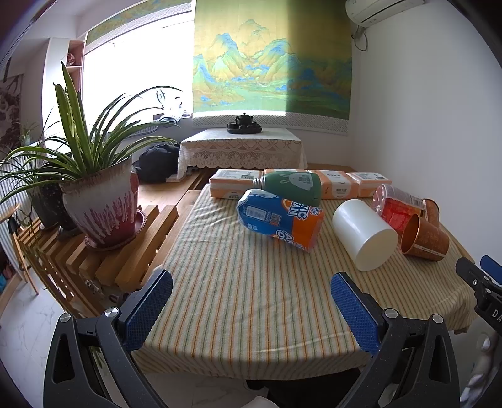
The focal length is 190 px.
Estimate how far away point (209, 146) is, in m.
1.04
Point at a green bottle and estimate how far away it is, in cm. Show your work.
Location: (291, 186)
Edges: (263, 175), (321, 192)
Size in pixels = √((321 - 263)² + (192 - 175)²) = 60 px
Actual size ≈ 10.9 cm
Depth = focal length × actual size / size in pixels = 190 × 10.9 / 60 = 34.5 cm
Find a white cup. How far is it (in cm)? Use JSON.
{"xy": [363, 234], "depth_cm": 21.1}
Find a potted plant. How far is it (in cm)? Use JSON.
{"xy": [100, 200], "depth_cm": 22.3}
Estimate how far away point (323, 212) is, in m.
0.25
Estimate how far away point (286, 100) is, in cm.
145.8
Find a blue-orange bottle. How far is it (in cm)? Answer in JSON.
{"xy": [279, 217], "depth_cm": 26.0}
